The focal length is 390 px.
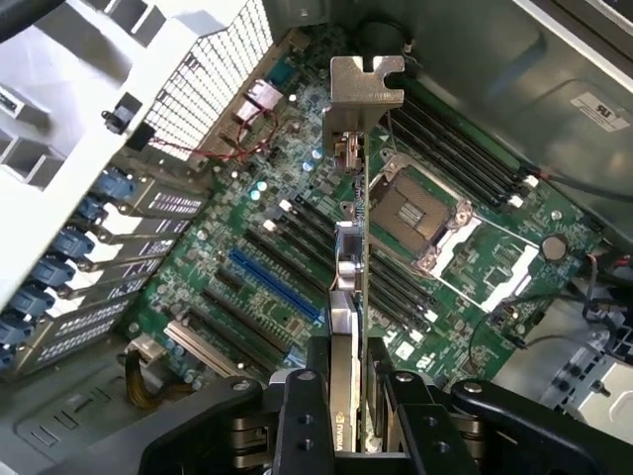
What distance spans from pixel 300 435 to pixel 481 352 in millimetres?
293

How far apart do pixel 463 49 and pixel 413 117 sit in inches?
2.95

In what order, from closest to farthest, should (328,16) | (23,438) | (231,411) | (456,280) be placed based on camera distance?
(231,411) → (23,438) → (328,16) → (456,280)

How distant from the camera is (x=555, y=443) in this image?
8.0 cm

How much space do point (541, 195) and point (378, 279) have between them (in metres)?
0.154

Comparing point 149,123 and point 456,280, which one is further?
point 456,280

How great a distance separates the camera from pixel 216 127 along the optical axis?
0.294 meters

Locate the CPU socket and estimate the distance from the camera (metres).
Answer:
(410, 212), 0.325 metres

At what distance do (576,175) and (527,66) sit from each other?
108 millimetres

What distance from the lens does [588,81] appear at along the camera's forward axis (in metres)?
0.201

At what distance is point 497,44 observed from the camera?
0.740 feet

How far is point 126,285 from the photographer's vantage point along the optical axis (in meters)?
0.297

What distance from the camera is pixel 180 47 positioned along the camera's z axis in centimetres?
17.7

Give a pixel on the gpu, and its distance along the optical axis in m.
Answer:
[348,287], 0.154 m

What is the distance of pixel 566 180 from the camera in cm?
30.1

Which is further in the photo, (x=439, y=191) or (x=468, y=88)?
(x=439, y=191)

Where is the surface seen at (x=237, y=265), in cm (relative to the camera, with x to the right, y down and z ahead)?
(-6.6, 2.0, 33.1)

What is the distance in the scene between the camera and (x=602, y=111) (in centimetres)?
21.4

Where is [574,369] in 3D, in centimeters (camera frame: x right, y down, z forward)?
(22.8, 11.3, 33.9)
